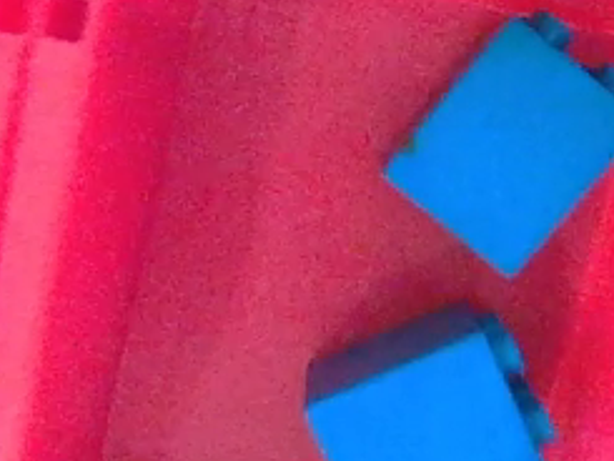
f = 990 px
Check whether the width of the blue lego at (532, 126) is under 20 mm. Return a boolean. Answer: False
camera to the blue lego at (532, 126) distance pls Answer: 7.2 in
